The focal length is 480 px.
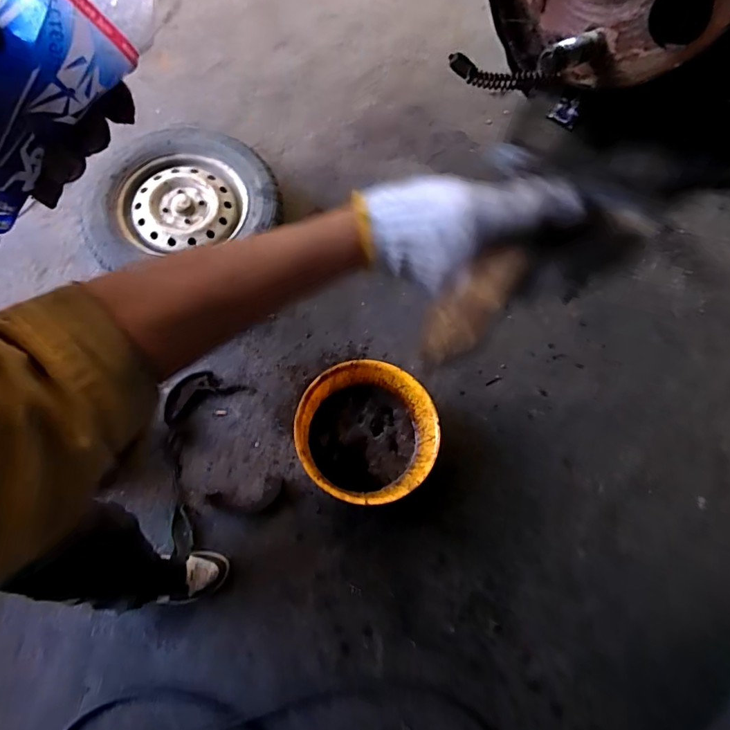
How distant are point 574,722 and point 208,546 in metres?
0.914

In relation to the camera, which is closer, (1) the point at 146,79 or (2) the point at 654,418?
(2) the point at 654,418

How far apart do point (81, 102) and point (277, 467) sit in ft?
3.463

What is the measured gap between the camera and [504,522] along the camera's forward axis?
122.6 centimetres

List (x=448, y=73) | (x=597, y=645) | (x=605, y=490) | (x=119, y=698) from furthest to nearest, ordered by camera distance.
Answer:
(x=448, y=73) > (x=605, y=490) > (x=597, y=645) > (x=119, y=698)

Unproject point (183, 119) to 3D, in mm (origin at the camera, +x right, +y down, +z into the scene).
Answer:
(-648, -867, 1657)

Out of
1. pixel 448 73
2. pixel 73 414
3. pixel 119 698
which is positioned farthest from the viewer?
pixel 448 73

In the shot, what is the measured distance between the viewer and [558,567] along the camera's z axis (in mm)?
1184

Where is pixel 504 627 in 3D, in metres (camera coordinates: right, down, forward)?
(0.326, 0.625, 1.154)

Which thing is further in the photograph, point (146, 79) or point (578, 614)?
point (146, 79)

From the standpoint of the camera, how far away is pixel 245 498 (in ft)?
3.867

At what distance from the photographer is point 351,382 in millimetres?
1278

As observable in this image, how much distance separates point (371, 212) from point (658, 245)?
1.648m

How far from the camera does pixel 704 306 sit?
1.566 m

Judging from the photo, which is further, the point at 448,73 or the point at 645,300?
the point at 448,73

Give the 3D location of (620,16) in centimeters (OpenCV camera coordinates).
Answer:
(11.3, -15.5, 22.1)

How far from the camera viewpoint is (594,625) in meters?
1.203

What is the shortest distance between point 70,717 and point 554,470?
4.053 feet

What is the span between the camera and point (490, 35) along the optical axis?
1924mm

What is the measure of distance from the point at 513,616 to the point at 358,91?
177.2 cm

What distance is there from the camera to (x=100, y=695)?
37.65 inches

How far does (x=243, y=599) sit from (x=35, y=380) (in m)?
1.028

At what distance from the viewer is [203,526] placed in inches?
44.68
